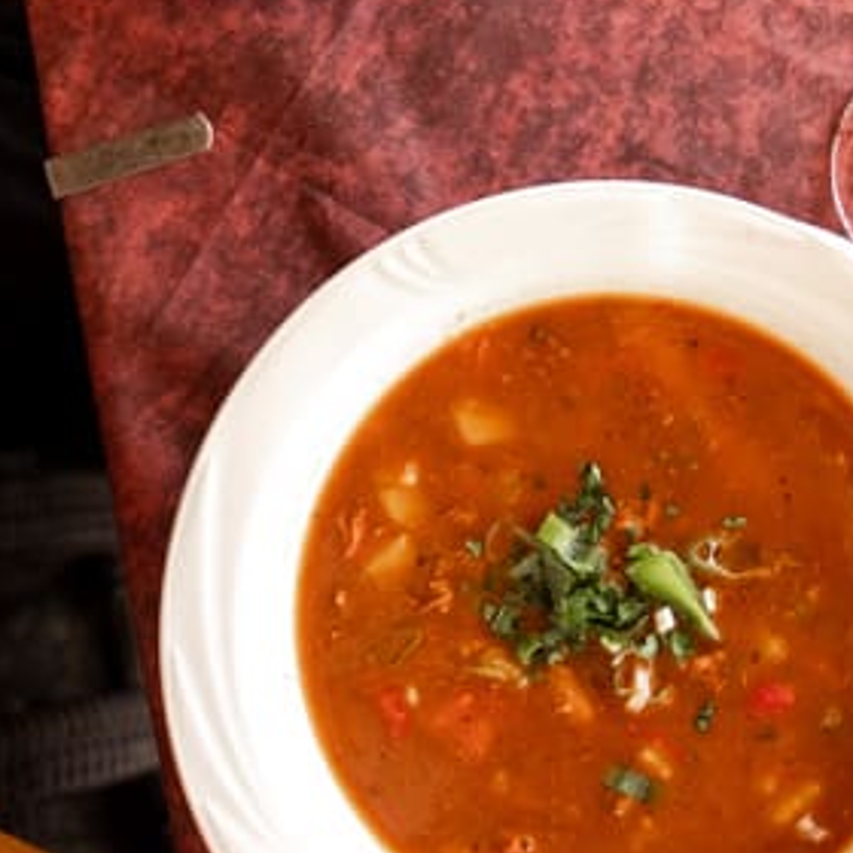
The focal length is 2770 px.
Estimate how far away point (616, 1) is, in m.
0.799
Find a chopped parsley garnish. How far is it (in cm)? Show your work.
Pixel: (595, 589)
Edges: (507, 568), (711, 613)
Size in pixels = sqrt((711 - 507)^2 + (613 - 568)^2) = 209 px
Physical size ≈ 5.5 cm
Depth = focal length * physical size / size in pixels = 2770 * 5.5 / 209 = 72.9 cm
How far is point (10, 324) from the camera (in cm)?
95.6
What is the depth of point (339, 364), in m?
0.723
